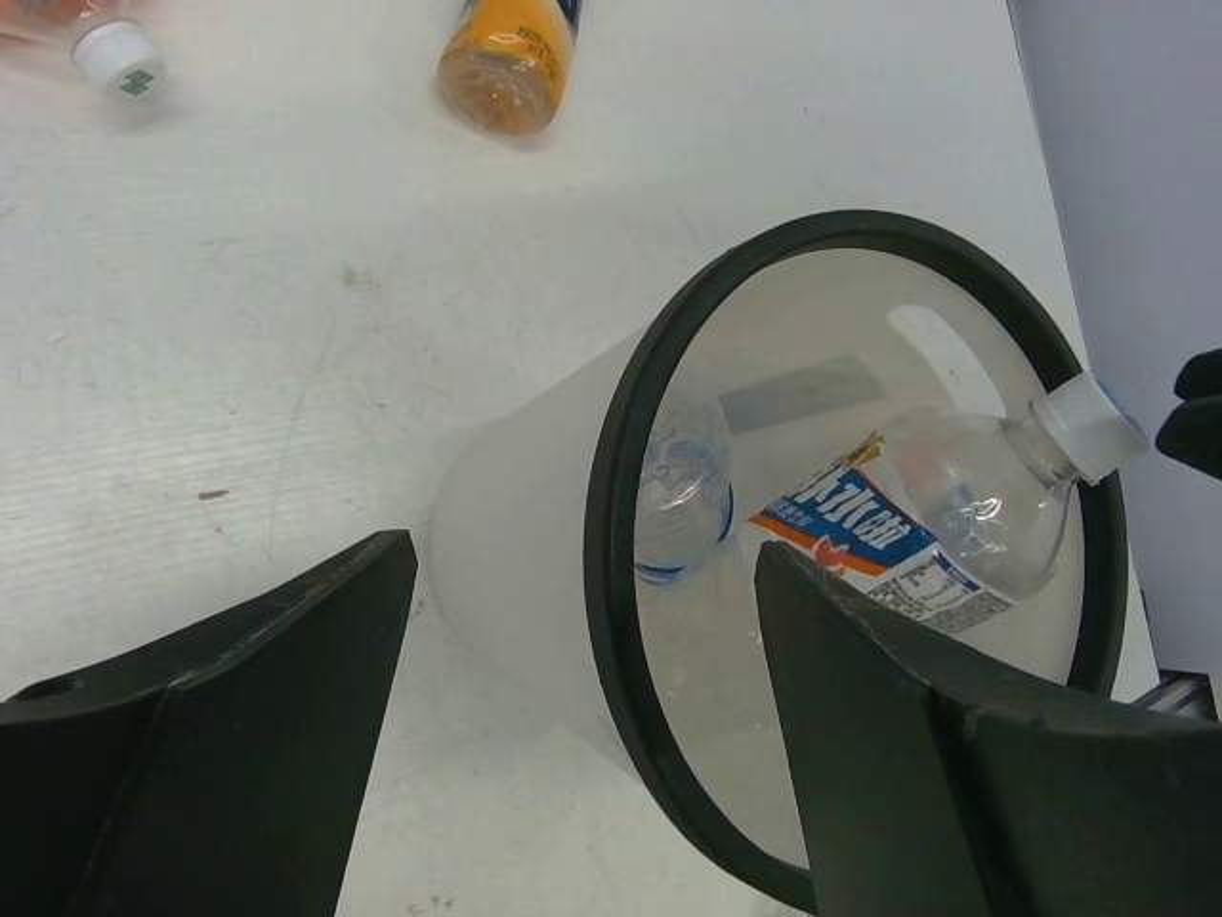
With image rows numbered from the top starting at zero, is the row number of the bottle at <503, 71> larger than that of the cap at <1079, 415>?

no

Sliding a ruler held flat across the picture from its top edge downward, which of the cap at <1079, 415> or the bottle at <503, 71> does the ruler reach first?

the bottle

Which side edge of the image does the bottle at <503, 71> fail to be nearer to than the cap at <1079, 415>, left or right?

right

